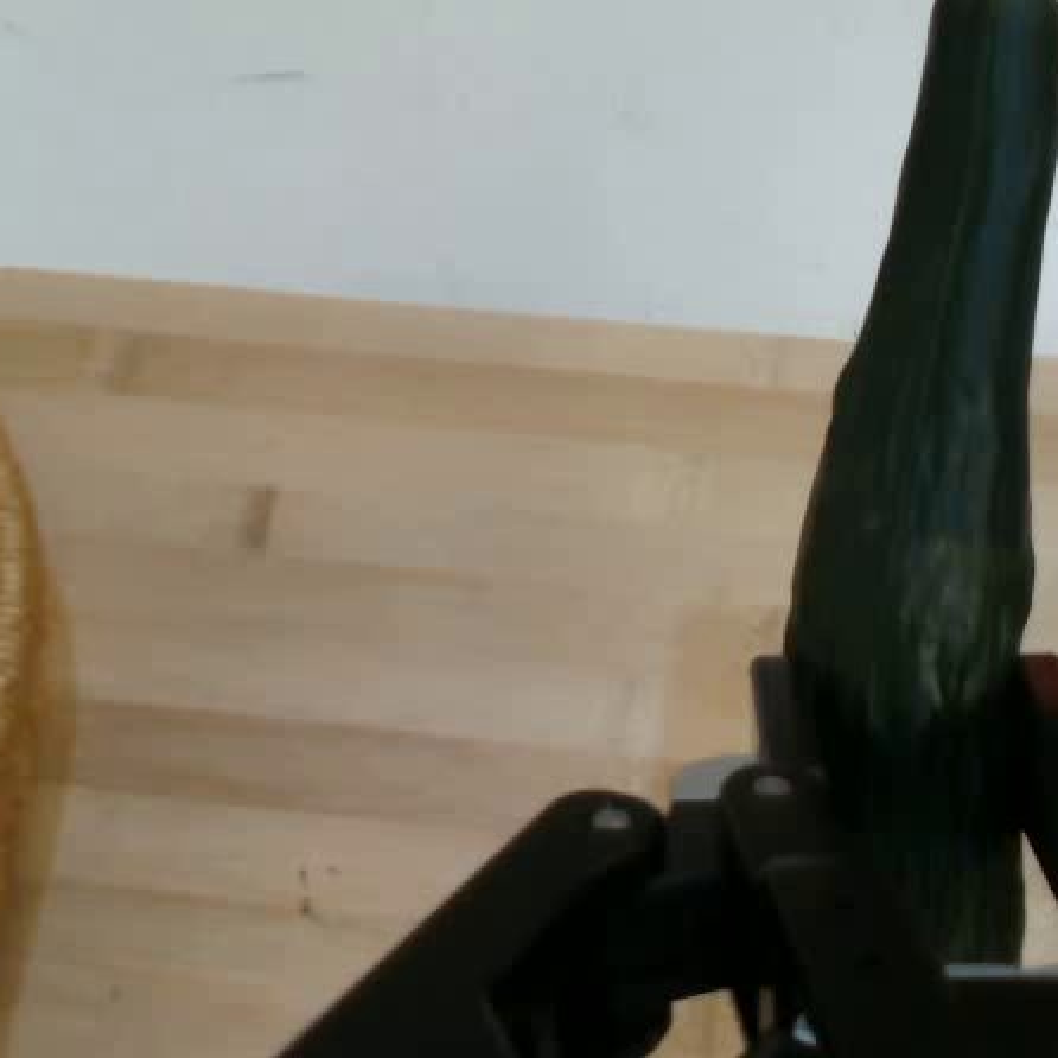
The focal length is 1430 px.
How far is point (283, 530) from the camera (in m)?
0.429
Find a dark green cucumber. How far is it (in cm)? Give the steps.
Position in the image: (916, 563)
Endpoints: (822, 459), (1029, 468)
Size in the image = √((1029 - 822)² + (468 - 459)²) = 207 px
Real size ≈ 2.5 cm
Depth = focal length · real size / size in the image = 1430 · 2.5 / 207 = 17.3 cm
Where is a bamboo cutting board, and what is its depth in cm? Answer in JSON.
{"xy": [411, 572], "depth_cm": 42.1}
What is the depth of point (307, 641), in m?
0.411
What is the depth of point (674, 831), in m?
0.142
